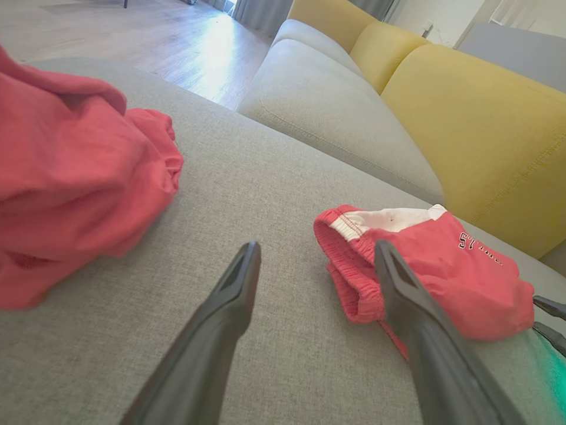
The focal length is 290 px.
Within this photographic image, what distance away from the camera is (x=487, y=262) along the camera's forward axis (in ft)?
0.954

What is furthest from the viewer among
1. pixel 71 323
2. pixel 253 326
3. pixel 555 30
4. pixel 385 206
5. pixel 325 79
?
pixel 555 30

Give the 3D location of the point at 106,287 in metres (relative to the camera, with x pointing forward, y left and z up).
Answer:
(0.167, 0.097, -0.042)

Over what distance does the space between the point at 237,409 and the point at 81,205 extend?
12.4 centimetres

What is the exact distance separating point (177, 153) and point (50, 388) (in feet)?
0.541

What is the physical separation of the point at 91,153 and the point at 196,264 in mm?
91

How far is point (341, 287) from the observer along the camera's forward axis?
211mm

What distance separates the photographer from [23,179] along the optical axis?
0.102m

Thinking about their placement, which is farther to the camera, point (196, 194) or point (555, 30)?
point (555, 30)

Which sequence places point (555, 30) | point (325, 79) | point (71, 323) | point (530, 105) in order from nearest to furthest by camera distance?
point (71, 323)
point (530, 105)
point (325, 79)
point (555, 30)

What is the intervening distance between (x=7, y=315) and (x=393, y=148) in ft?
2.395

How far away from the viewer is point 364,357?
0.632 ft

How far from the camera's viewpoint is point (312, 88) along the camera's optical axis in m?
0.777

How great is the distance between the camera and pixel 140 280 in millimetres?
176

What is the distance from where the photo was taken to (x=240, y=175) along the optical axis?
0.955 ft

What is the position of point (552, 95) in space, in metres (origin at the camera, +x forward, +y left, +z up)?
(0.619, -0.649, 0.286)

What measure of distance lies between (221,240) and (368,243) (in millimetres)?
109

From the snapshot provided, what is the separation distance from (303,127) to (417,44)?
4.268 ft

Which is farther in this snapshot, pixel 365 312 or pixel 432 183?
pixel 432 183

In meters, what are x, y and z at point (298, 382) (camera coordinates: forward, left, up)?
(0.167, -0.009, -0.102)

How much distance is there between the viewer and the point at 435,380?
0.059 meters

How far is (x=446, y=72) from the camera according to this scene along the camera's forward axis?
1.035 meters

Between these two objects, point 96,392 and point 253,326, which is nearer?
point 96,392
